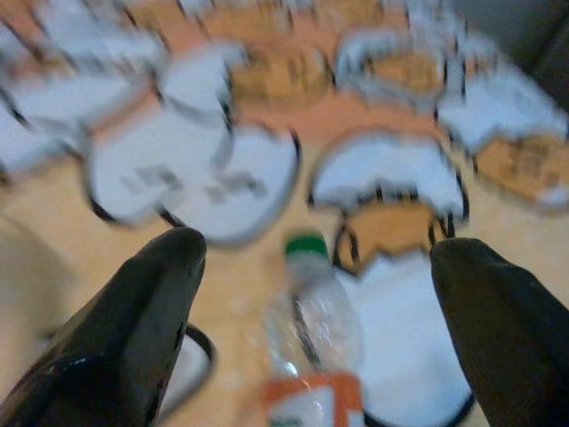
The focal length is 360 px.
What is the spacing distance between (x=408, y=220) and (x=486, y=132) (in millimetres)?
167

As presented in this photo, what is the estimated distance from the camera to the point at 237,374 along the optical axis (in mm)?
201

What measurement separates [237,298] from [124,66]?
0.31 metres

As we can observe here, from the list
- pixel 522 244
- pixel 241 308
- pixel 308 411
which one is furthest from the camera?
pixel 522 244

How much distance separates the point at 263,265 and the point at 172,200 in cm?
8.9

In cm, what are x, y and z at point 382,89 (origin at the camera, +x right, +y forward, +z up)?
(10.8, 41.1, 14.1)

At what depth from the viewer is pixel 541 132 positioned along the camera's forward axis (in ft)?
1.26

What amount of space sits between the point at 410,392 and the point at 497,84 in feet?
1.32

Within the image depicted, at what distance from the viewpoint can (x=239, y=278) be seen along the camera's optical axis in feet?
0.77

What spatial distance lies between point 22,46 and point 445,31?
1.829ft

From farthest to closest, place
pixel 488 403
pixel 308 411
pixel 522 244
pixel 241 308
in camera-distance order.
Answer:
1. pixel 522 244
2. pixel 241 308
3. pixel 308 411
4. pixel 488 403

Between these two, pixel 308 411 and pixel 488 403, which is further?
pixel 308 411

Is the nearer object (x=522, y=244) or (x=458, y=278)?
(x=458, y=278)

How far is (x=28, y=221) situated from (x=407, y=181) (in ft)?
0.96

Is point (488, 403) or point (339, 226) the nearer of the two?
point (488, 403)

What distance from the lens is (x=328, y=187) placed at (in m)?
0.30

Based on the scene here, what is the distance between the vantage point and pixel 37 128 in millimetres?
313

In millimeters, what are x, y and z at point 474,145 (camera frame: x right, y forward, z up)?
(185, 357, 67)

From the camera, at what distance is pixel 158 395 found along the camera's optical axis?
0.07 meters

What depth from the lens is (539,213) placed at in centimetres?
30.7

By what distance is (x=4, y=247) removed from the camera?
20.4 cm

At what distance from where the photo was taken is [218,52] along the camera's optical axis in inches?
17.10

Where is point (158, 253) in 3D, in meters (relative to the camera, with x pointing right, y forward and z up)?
(-0.028, 0.079, -0.009)
